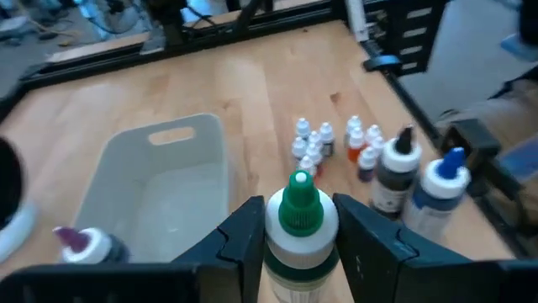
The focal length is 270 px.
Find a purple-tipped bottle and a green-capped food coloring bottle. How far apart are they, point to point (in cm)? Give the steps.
Purple-tipped bottle: at (84, 244), depth ≈ 19.8 cm
Green-capped food coloring bottle: at (300, 220), depth ≈ 8.4 cm
Offset in the image plane ≈ 15.3 cm
Depth offset = 19.8 - 8.4 = 11.4 cm
Straight-line distance = √(offset in the image plane² + depth offset²) = √(15.3² + 11.4²) = 19.1 cm
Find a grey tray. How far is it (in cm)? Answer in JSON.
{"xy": [181, 189], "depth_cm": 35.0}
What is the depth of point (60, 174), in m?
0.41
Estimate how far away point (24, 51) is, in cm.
314.5
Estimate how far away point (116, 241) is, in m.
0.22
